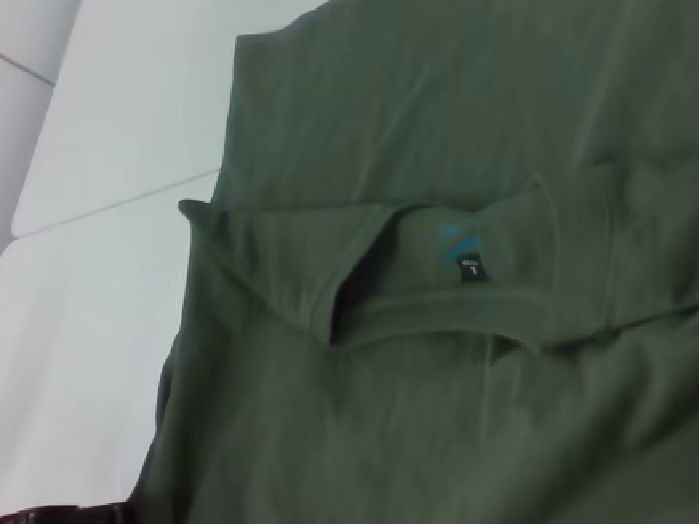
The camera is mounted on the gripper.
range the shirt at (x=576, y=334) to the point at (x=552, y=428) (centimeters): 4.0
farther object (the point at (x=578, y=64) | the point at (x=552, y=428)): point at (x=578, y=64)
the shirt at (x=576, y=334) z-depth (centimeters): 39.1
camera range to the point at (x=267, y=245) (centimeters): 60.4
